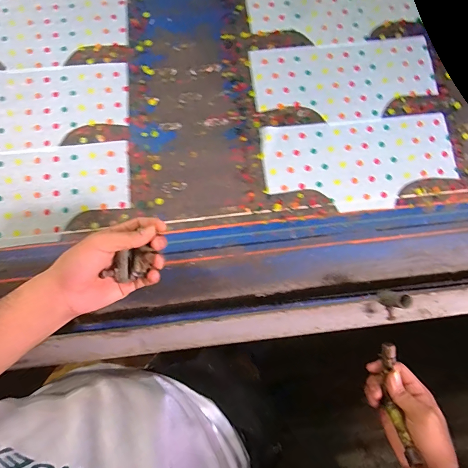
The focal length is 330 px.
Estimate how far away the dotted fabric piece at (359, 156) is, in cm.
53.6
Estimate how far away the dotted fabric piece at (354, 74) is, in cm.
56.5
